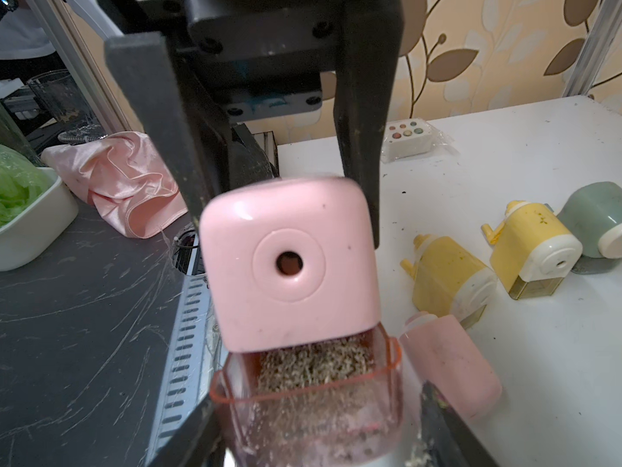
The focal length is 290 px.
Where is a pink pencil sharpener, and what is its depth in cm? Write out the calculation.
Location: (285, 232)
Edge pixels: (207, 275), (374, 248)
Apparent size = sqrt((374 - 207)**2 + (275 - 248)**2) = 169 px
Real size ~ 5.0 cm
Depth = focal length * real size / apparent size = 290 * 5.0 / 169 = 8.6 cm
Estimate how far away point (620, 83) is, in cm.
58.6
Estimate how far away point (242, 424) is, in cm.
8.3
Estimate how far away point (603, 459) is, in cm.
22.8
